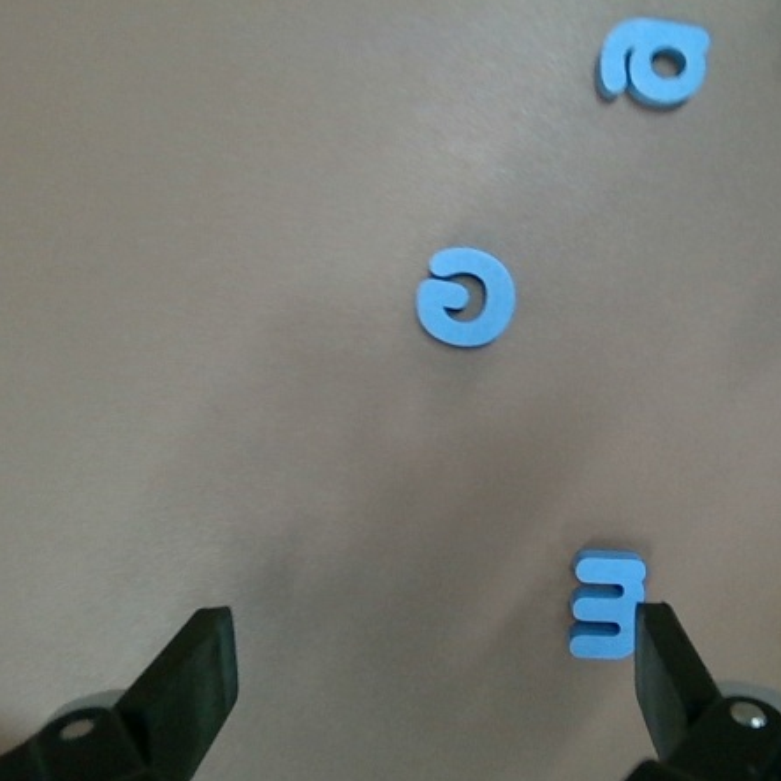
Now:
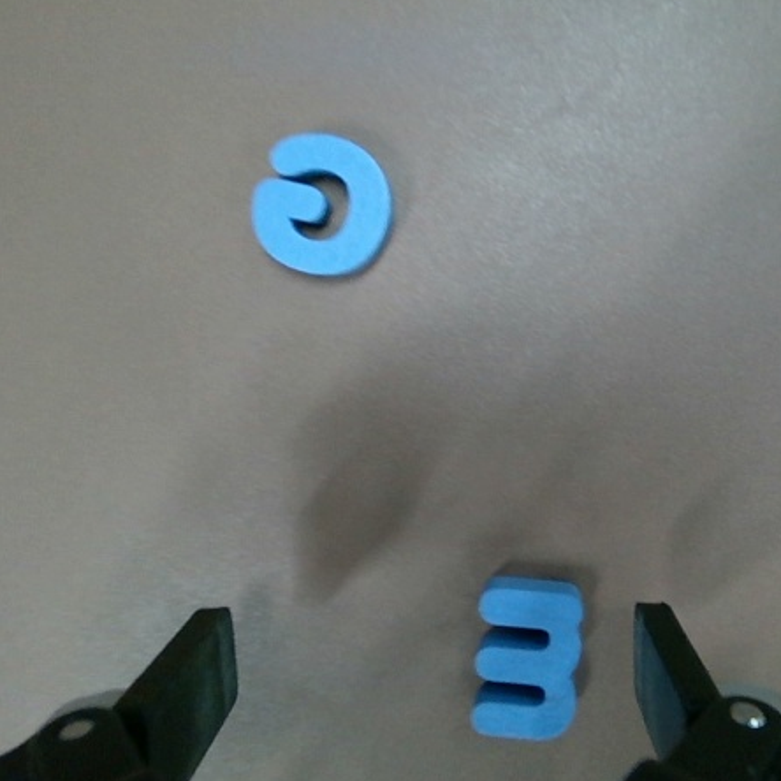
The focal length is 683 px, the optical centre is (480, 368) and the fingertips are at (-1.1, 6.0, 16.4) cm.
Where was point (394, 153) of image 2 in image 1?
[521, 265]
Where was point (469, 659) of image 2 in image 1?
[567, 607]
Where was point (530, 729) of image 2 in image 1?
[610, 651]
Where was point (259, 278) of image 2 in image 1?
[414, 346]
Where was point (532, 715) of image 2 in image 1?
[611, 641]
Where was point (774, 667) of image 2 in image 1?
[768, 604]
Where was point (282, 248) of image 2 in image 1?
[435, 326]
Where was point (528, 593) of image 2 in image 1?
[608, 560]
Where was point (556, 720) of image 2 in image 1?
[628, 644]
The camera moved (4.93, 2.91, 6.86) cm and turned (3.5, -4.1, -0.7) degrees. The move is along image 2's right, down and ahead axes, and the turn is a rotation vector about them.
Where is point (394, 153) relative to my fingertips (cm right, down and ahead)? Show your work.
In image 1: (521, 265)
Lens distortion: small
With the camera's turn undone = (521, 265) rotated by (-3.5, 4.1, 0.7) degrees = (571, 308)
Parallax in x = 571 − 394 = 177 px
Pixels from centre = 571 − 480 = 91 px
Depth = (focal length × move right − pixels from centre × move ahead) / parallax = (683 × 4.93 − 91 × 6.86) / 177 = (3367.19 − 624.26) / 177 = 2742.93 / 177 = 15.5 cm
Right of the camera = (x − centre x) × depth / focal length = (394 − 480) × 15.5 / 683 = -2.0 cm
Down from the camera = (y − centre y) × depth / focal length = (153 − 368) × 15.5 / 683 = -4.9 cm
From the fingertips = (right, down, depth) − fingertips = (-2.0, -4.9, 15.5) − (-1.1, 6.0, 16.4) = (-0.9, -10.9, -0.9) cm
Would the fingertips close on that exact spot? no
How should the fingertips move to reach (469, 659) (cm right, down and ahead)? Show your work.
In image 1: (567, 607)
Lens distortion: small
With the camera's turn undone = (567, 607) rotated by (-3.5, 4.1, 0.7) degrees = (617, 659)
Parallax in x = 617 − 469 = 148 px
Pixels from centre = 617 − 480 = 137 px
Depth = (focal length × move right − pixels from centre × move ahead) / parallax = (683 × 4.93 − 137 × 6.86) / 148 = (3367.19 − 939.82) / 148 = 2427.37 / 148 = 16.4 cm
Right of the camera = (x − centre x) × depth / focal length = (469 − 480) × 16.4 / 683 = -0.3 cm
Down from the camera = (y − centre y) × depth / focal length = (659 − 368) × 16.4 / 683 = 7.0 cm
From the fingertips = (right, down, depth) − fingertips = (-0.3, 7.0, 16.4) − (-1.1, 6.0, 16.4) = (0.8, 1.0, 0.0) cm
Would the fingertips close on that exact spot? maybe
